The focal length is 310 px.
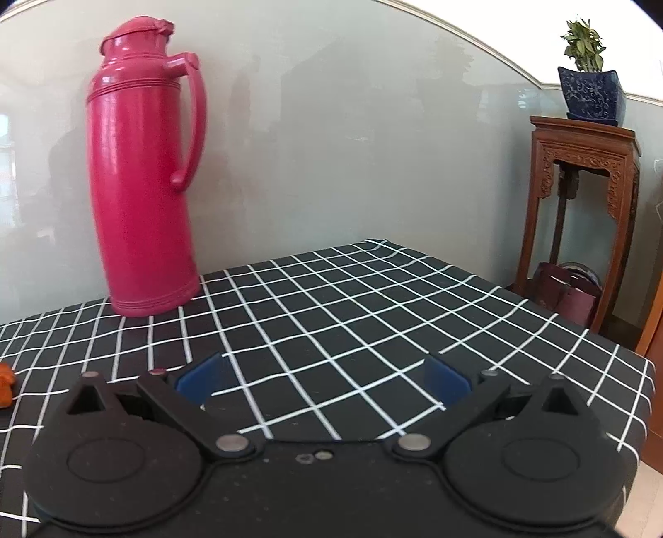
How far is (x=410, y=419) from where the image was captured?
19.3cm

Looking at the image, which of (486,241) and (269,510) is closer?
(269,510)

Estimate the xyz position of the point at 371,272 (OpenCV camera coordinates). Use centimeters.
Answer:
(6.8, -1.3, 44.6)

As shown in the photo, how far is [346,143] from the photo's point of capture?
0.527 metres

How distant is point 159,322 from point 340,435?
0.822 ft

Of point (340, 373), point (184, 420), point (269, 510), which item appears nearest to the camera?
point (269, 510)

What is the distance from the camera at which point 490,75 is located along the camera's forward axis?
65.7 cm

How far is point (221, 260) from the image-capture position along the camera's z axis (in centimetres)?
48.6

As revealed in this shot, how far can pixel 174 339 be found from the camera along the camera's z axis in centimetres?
28.9

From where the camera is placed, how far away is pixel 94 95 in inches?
9.26

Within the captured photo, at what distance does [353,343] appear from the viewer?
0.285 metres

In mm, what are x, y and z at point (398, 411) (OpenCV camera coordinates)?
(53, 94, 202)

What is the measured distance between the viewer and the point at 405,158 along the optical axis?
60.1cm

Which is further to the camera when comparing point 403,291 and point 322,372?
point 403,291

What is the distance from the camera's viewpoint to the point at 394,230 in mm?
644

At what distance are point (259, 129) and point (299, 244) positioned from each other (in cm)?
21.5

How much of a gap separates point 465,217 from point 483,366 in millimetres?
621

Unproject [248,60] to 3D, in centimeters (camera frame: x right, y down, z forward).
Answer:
(-12.5, -35.9, 39.3)

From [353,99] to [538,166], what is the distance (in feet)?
1.770

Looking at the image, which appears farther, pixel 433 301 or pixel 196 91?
pixel 433 301

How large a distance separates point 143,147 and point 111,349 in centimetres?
22.5

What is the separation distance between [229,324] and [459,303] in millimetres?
267

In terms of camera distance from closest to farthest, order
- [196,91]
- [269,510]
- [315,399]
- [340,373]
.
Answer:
[269,510]
[315,399]
[340,373]
[196,91]
